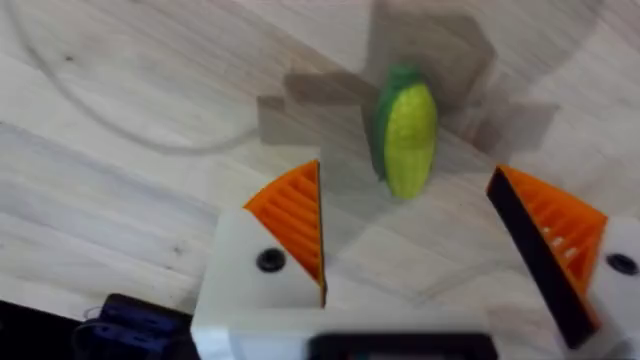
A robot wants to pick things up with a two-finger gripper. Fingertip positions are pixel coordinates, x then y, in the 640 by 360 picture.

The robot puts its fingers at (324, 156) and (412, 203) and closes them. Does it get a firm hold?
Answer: No

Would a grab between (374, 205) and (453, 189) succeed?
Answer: No

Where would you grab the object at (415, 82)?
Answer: [[358, 139], [449, 129]]

